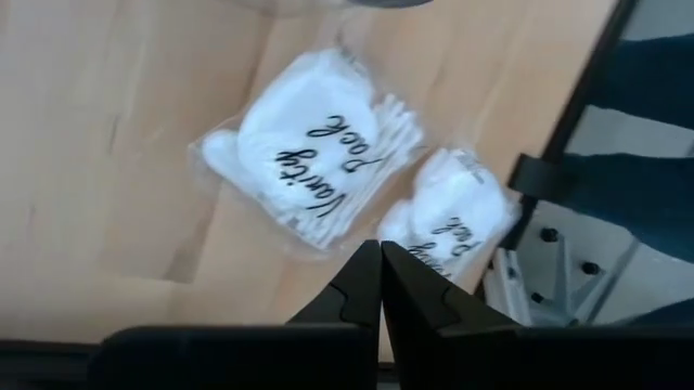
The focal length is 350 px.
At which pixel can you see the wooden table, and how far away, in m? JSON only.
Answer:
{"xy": [99, 163], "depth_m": 0.160}

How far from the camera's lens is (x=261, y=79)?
0.559 ft

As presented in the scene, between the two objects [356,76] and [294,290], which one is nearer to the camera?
[356,76]

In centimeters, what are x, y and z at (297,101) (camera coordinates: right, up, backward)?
(-2.4, 4.5, -16.2)

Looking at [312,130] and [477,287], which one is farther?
[477,287]

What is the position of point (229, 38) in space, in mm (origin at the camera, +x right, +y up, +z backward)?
(-56, 74, -161)

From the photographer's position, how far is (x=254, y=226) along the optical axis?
0.191 m

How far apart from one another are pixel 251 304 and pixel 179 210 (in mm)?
70

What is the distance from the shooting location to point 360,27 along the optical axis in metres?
0.179

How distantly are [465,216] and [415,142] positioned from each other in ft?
0.170

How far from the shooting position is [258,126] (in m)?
0.160

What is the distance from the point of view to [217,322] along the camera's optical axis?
0.672 ft

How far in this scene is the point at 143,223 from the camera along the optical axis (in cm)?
17.5

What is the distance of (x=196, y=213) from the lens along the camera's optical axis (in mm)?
182

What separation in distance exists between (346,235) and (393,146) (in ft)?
0.193

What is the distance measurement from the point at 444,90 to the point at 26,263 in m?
0.232

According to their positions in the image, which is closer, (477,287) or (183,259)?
(183,259)

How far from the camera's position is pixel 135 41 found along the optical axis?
149mm
